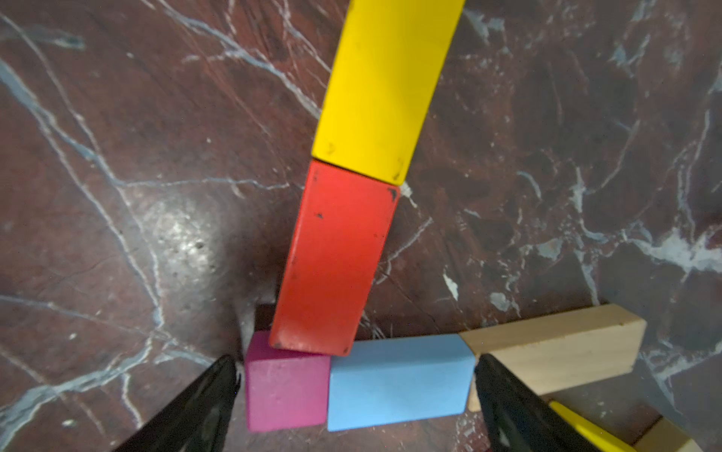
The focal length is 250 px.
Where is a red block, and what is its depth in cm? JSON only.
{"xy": [335, 258], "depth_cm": 8.2}
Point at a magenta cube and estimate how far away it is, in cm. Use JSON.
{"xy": [285, 387], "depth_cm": 9.1}
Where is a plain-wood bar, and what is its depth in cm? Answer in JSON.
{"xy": [555, 348], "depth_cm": 11.3}
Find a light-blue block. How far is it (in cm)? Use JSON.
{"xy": [399, 383], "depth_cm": 10.1}
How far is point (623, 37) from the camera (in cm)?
9.7
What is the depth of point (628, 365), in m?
0.126
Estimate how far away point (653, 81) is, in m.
0.104
